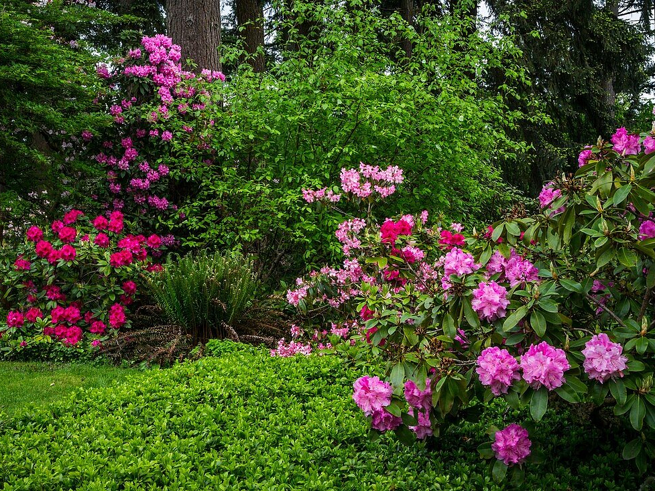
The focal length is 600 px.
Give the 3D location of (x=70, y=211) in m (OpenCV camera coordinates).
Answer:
(-2.74, -0.36, 6.30)

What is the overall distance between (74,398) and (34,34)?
4000mm

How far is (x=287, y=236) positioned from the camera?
6385mm

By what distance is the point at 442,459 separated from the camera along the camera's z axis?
2708 millimetres

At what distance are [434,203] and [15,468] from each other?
4.80 meters

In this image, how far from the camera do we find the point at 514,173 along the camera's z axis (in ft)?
39.7

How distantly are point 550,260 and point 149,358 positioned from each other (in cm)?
332

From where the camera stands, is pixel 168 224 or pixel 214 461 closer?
pixel 214 461

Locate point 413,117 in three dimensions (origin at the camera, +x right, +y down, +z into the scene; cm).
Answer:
(87, -129, 604)

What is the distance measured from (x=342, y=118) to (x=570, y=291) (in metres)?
3.98

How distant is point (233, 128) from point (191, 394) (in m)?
3.51

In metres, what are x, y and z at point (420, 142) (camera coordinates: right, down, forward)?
(0.97, -1.07, 6.21)

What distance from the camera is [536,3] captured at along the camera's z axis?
12058 millimetres

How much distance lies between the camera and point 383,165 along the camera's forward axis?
6111mm

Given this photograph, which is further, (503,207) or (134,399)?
(503,207)

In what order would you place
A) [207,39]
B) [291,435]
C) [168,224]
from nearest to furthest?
1. [291,435]
2. [168,224]
3. [207,39]

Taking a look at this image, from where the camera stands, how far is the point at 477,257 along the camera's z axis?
2.92 m

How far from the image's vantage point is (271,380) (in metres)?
3.62

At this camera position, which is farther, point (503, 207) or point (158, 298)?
point (503, 207)

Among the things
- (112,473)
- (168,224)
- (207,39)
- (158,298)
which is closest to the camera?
(112,473)

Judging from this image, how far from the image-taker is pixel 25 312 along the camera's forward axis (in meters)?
5.35

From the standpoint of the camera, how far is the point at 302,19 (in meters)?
6.42

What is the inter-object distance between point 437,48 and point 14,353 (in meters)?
5.21
